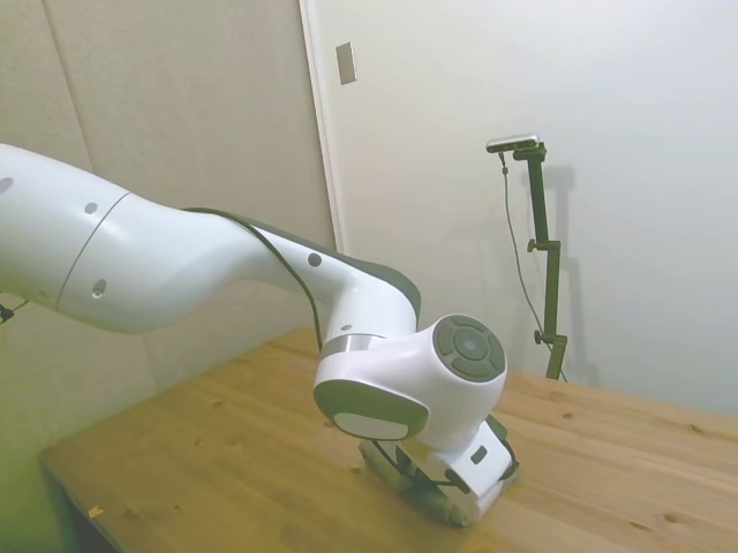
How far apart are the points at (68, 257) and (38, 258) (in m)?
0.018
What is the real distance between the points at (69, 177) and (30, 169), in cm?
2.3
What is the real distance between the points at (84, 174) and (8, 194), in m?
0.052
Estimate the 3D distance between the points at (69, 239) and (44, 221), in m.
0.019
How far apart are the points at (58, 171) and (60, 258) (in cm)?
6.8
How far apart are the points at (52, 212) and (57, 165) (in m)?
0.047
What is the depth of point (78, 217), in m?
0.318
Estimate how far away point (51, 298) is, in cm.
32.7
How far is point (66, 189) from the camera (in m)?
0.322
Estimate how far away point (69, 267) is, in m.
0.315
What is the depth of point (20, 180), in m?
0.310
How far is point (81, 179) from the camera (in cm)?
33.6
